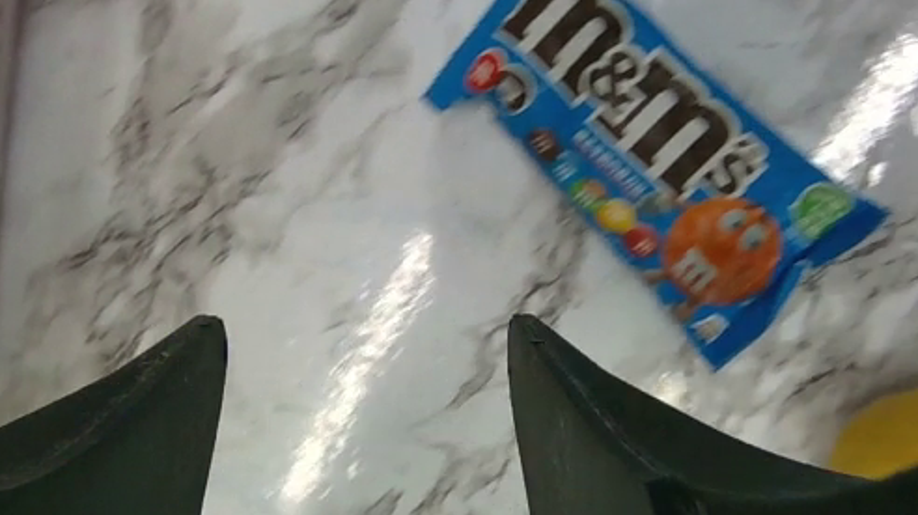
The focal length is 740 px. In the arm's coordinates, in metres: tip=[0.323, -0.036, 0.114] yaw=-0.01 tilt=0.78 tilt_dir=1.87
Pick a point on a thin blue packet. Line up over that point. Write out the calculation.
Thin blue packet: pixel (706, 202)
Going straight down, the gripper lands at: (458, 258)
Gap right in the picture ≈ 0.074 m
Gap up in the picture ≈ 0.022 m
Picture right, in the arm's axes = (cos(yaw), sin(yaw)) = (cos(-0.01), sin(-0.01)) = (1.000, -0.010)
Picture up, in the arm's axes = (-sin(yaw), cos(yaw)) = (0.010, 1.000)
Move = gap right * picture right + gap up * picture up = 0.074 * (1.000, -0.010) + 0.022 * (0.010, 1.000) = (0.074, 0.021) m
Goal = tip + move = (0.323, -0.036) + (0.074, 0.021) = (0.397, -0.015) m
Distance to move = sqrt(0.074^2 + 0.021^2) = 0.077 m
Lined up before moving (within 0.02 m)? 0.077 >= 0.02, so no
